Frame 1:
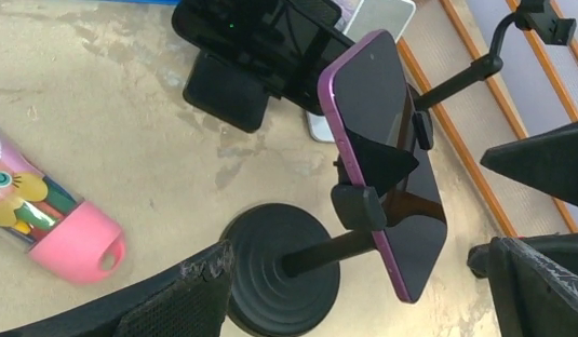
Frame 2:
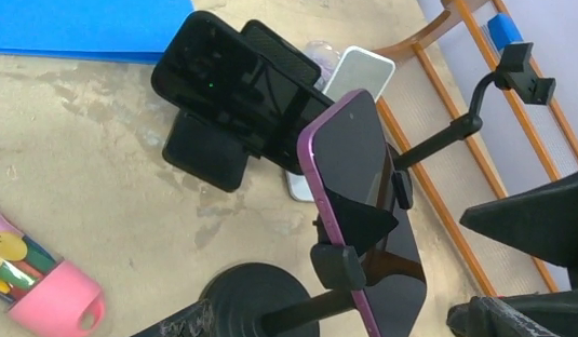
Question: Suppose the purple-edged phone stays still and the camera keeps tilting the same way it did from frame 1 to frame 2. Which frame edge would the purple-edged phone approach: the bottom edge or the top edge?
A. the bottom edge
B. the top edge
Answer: A. the bottom edge

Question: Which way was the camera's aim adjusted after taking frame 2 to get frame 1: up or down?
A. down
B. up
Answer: A. down

